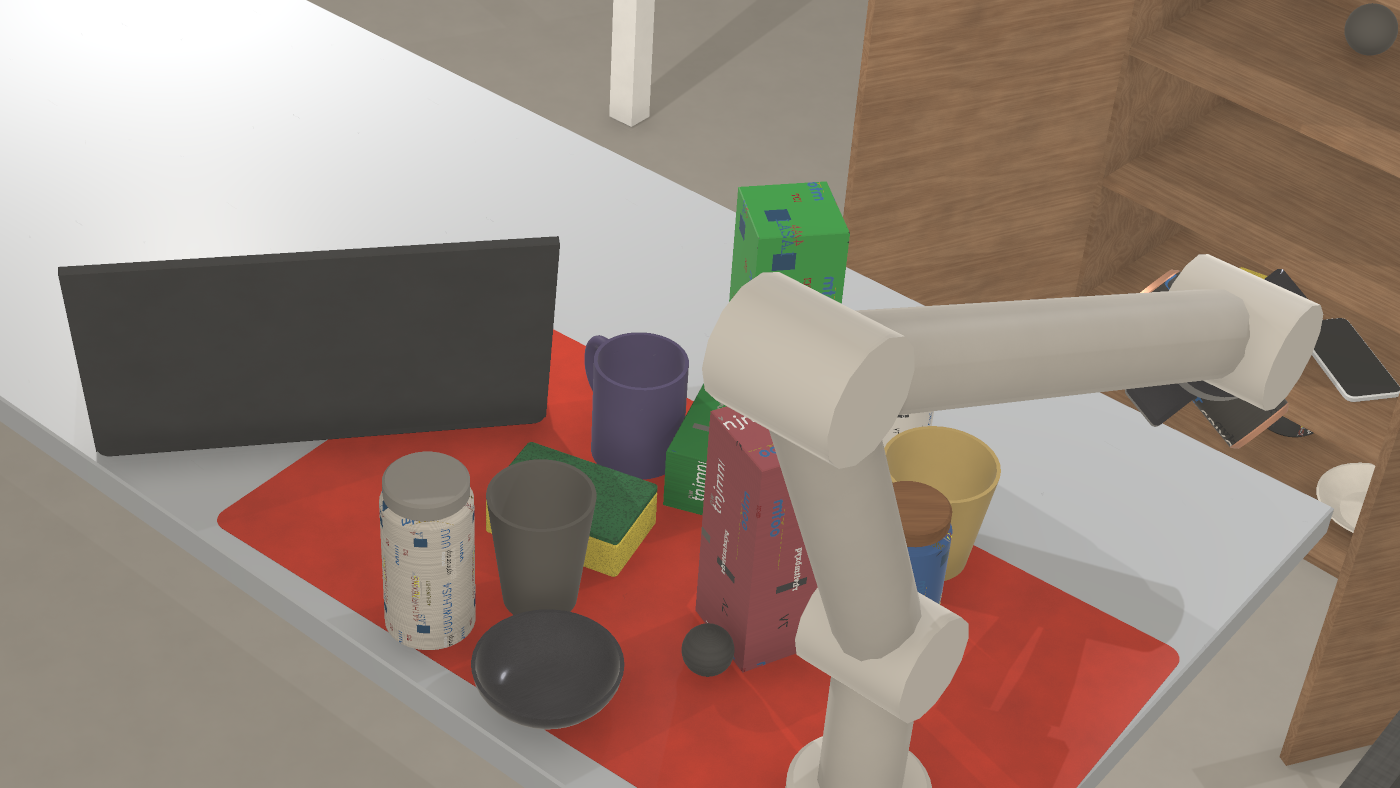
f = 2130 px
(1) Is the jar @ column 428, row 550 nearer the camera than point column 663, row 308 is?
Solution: Yes.
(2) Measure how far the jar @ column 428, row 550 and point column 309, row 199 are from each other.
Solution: 0.6 m.
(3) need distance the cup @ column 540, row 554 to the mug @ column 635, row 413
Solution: 0.2 m.
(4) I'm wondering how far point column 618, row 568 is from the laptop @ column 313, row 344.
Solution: 0.3 m.
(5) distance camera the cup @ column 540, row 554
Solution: 1.5 m.
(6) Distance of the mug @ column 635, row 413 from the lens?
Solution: 1.6 m.
